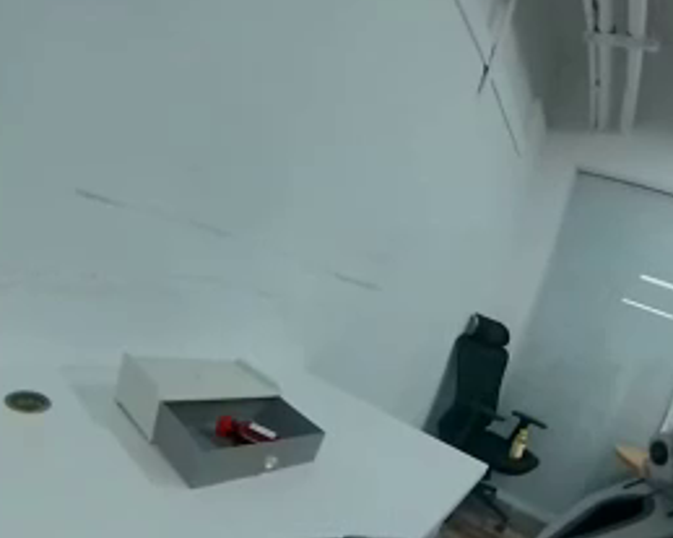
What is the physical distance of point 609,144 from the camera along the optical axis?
8.060 feet

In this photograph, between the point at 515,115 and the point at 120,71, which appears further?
the point at 515,115

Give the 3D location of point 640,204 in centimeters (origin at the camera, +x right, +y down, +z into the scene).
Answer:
(201.9, -51.6, 228.6)

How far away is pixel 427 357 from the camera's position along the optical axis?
1880 mm

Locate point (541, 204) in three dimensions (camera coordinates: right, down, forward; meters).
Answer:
(1.421, -0.493, 2.599)

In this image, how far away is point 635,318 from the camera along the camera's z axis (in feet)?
7.061

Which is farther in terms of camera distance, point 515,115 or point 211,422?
point 515,115

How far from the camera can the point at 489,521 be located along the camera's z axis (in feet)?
6.073

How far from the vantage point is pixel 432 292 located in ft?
5.578

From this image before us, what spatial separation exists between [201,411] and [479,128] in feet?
5.405

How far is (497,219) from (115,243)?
204.1 cm

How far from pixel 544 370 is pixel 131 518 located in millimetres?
2626

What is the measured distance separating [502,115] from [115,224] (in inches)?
73.50

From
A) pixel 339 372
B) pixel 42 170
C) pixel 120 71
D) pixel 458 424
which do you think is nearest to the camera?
pixel 42 170

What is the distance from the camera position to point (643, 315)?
212.9 centimetres

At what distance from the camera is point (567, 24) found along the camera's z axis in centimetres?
227.0

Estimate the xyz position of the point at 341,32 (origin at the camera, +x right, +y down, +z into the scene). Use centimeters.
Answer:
(1.2, -57.2, 90.6)

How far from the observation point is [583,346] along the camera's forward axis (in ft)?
7.461

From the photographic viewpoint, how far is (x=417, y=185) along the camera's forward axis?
4.490 ft

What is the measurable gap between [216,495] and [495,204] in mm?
2060

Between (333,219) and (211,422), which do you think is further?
(333,219)

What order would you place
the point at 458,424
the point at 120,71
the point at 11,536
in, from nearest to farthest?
1. the point at 11,536
2. the point at 120,71
3. the point at 458,424

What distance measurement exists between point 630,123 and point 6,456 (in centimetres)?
336.3
